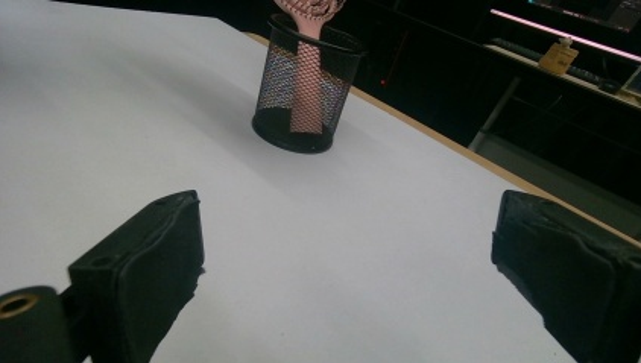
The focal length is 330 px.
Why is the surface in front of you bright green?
It isn't green; it's white.
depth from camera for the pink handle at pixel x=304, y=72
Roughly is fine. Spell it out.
twenty-seven centimetres
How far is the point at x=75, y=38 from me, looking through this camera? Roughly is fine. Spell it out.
thirty-six centimetres
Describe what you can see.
A pink object with a long handle stands in a black mesh cup on a white tabletop, with your dark gripper fingers in front and a dim desk area in the background.
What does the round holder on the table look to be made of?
It looks like it's made of black metal mesh.
